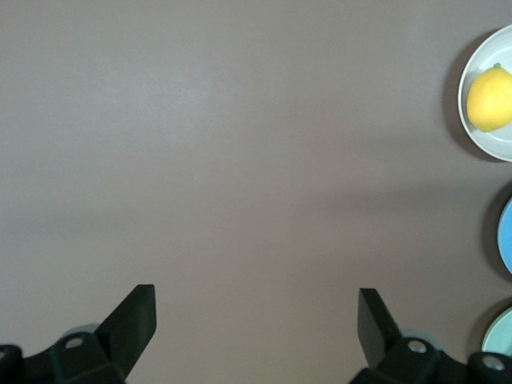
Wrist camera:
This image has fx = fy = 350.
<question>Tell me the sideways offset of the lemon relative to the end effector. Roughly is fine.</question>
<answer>Maybe 29 centimetres to the right.</answer>
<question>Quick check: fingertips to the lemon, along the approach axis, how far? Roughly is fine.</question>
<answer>Approximately 30 centimetres.</answer>
